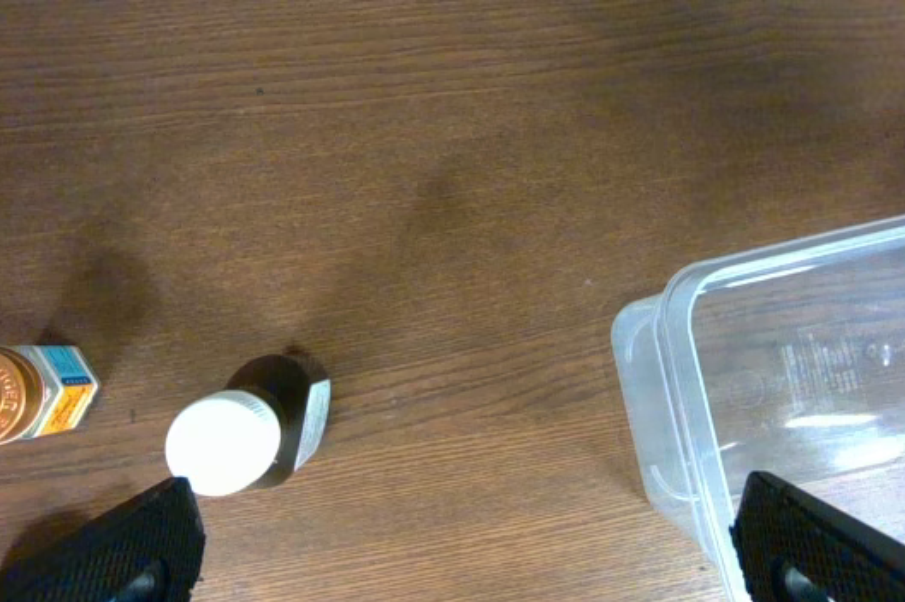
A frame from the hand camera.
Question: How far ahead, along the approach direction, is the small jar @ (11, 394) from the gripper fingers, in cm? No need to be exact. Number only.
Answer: 11

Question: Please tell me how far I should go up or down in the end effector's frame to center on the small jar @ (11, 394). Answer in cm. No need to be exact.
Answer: down: 5

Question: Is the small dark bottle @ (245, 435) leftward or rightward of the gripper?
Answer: left

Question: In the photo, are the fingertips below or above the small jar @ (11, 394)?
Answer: below

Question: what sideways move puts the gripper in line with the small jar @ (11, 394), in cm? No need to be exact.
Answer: left: 18

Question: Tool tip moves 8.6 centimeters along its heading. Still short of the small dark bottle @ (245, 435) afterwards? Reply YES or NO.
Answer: NO

